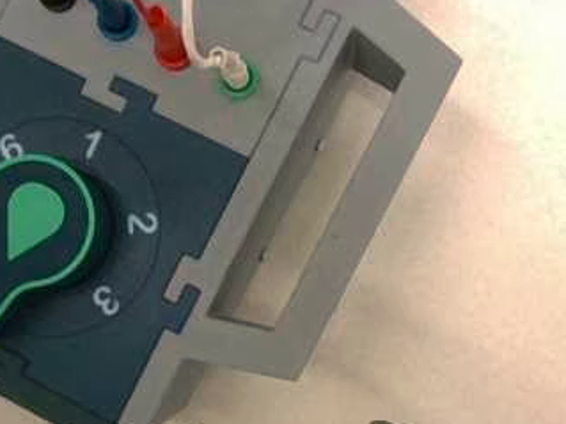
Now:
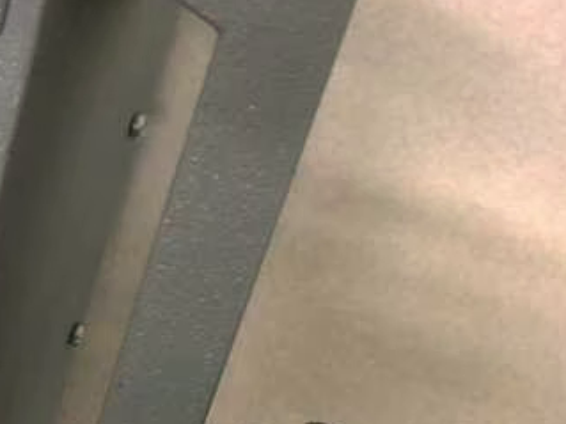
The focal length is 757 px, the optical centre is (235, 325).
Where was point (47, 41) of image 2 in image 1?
[332, 69]
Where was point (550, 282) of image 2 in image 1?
[531, 272]
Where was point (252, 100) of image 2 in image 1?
[415, 99]
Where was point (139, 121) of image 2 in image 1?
[320, 144]
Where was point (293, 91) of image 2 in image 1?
[432, 98]
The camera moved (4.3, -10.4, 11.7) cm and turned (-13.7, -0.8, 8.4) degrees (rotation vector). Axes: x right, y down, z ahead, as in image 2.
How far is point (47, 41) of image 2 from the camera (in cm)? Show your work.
Same point in image 1: (332, 69)
Lens distortion: small
Corrected for the turn = (332, 69) rotated by (13.7, 0.8, -8.4) degrees = (298, -170)
Parallax in x = 298 - 47 = 251 px
Pixels from centre = 298 - 235 = 63 px
Depth = (focal length * move right - pixels from centre * move ahead) / parallax = (757 * 4.3 - 63 * 11.7) / 251 = (3255.1 - 737.1) / 251 = 2518 / 251 = 10.0 cm
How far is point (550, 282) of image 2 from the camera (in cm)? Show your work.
Same point in image 1: (531, 272)
Lens distortion: small
Corrected for the turn = (531, 272) rotated by (13.7, 0.8, -8.4) degrees = (534, 36)
Parallax in y = 36 - 282 = -246 px
Pixels from centre = 36 - 325 = -289 px
Depth = (focal length * move down - pixels from centre * move ahead) / parallax = (757 * (-10.4) - (-289) * 11.7) / (-246) = (-7872.8 - (-3381.3)) / (-246) = -4491.5 / (-246) = 18.3 cm
